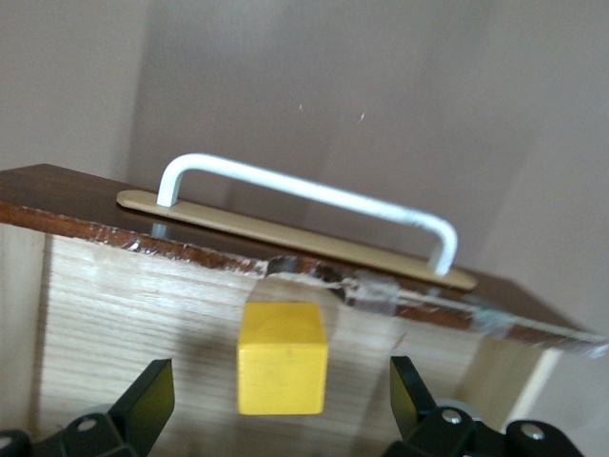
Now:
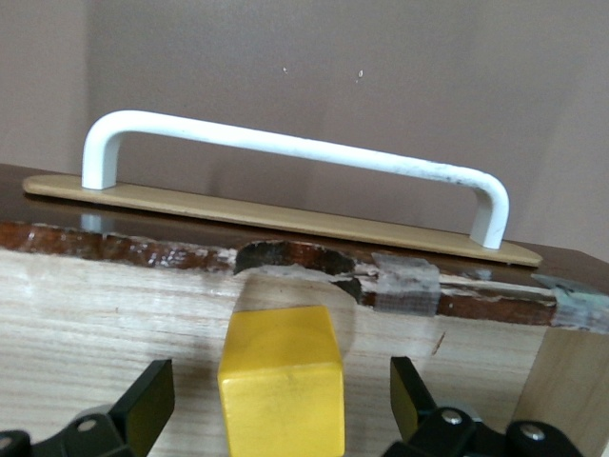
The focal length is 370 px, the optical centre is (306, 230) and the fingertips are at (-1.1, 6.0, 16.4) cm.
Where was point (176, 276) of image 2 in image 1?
[206, 270]
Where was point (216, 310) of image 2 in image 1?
[233, 299]
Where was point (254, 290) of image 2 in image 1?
[264, 287]
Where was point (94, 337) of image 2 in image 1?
[137, 311]
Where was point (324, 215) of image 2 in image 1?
[323, 237]
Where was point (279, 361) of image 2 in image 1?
[282, 340]
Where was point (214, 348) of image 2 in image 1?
[228, 328]
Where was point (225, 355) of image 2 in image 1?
[243, 332]
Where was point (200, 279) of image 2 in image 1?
[224, 274]
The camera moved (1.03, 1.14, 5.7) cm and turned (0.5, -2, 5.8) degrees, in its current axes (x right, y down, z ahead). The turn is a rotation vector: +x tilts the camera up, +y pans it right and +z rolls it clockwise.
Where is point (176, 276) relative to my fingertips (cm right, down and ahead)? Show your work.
Same point in image 1: (206, 270)
Lens distortion: small
With the camera's turn undone = (206, 270) rotated by (-0.5, 2, -5.8) degrees = (224, 282)
Shift in x = 224 - 176 = 48 px
Pixels from centre = 224 - 306 = -82 px
Depth = (focal length * move right - pixels from centre * move ahead) / shift = (370 * 1.03 - (-82) * 5.7) / 48 = (381.1 - (-467.4)) / 48 = 848.5 / 48 = 17.7 cm
Right of the camera = (x - centre x) * depth / focal length = (176 - 306) * 17.7 / 370 = -6.2 cm
Down from the camera = (y - centre y) * depth / focal length = (276 - 230) * 17.7 / 370 = 2.2 cm
From the fingertips = (right, down, depth) - fingertips = (-6.2, 2.2, 17.7) - (-1.1, 6.0, 16.4) = (-5.1, -3.8, 1.3) cm
Is that point where the fingertips would close? no
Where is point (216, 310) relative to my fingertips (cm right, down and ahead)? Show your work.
Same point in image 1: (233, 299)
Lens distortion: small
With the camera's turn undone = (233, 299) rotated by (-0.5, 2, -5.8) degrees = (254, 308)
Shift in x = 254 - 216 = 38 px
Pixels from centre = 254 - 306 = -52 px
Depth = (focal length * move right - pixels from centre * move ahead) / shift = (370 * 1.03 - (-52) * 5.7) / 38 = (381.1 - (-296.4)) / 38 = 677.5 / 38 = 17.8 cm
Right of the camera = (x - centre x) * depth / focal length = (216 - 306) * 17.8 / 370 = -4.3 cm
Down from the camera = (y - centre y) * depth / focal length = (310 - 230) * 17.8 / 370 = 3.8 cm
From the fingertips = (right, down, depth) - fingertips = (-4.3, 3.8, 17.8) - (-1.1, 6.0, 16.4) = (-3.2, -2.2, 1.4) cm
Is that point where the fingertips would close? no
